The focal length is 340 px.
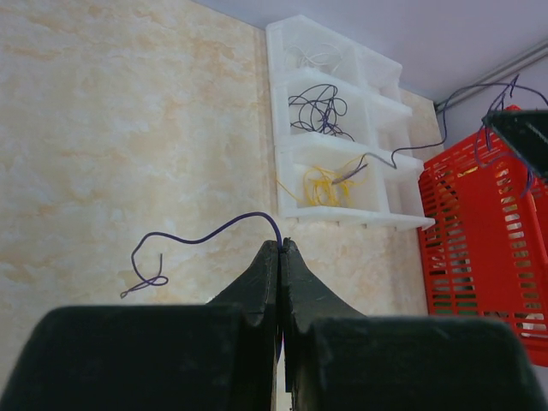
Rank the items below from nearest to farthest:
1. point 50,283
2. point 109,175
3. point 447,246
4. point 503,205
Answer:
1. point 50,283
2. point 109,175
3. point 503,205
4. point 447,246

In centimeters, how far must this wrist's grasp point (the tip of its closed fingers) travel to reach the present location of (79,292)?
31.8

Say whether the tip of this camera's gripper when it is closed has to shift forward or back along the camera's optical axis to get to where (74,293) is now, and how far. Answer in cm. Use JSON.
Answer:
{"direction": "forward", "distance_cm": 21.3}

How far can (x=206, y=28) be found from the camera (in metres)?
0.565

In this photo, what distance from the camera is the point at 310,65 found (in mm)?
674

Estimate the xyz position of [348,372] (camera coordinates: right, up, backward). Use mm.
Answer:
(6, -15, -30)

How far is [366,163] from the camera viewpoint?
0.587 m

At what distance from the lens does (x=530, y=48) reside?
0.789 m

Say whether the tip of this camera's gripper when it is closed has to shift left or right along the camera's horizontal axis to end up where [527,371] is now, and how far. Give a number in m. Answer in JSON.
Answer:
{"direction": "right", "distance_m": 0.022}

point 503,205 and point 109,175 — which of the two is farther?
point 503,205

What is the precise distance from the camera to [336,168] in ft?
2.021

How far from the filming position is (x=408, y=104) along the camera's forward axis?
0.870 m

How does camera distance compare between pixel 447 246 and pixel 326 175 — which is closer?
pixel 326 175

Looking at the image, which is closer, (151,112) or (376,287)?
(151,112)

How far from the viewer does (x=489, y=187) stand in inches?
23.31

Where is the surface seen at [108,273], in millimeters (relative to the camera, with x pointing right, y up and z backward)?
(-198, -78, -386)

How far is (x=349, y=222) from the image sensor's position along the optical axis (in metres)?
0.624

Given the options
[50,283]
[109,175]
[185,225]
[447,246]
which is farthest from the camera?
[447,246]

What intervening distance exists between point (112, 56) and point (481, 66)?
84.9 cm

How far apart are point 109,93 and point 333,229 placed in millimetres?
408

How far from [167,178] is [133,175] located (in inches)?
1.74

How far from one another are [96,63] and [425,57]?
0.701 meters

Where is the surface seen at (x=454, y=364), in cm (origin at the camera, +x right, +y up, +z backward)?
(1.6, -1.5, -3.0)

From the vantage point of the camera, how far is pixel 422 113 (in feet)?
2.942

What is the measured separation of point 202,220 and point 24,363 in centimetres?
44.4

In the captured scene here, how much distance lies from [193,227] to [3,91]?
0.267m

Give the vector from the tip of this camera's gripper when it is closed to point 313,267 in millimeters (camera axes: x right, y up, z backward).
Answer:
(57, -82, -403)
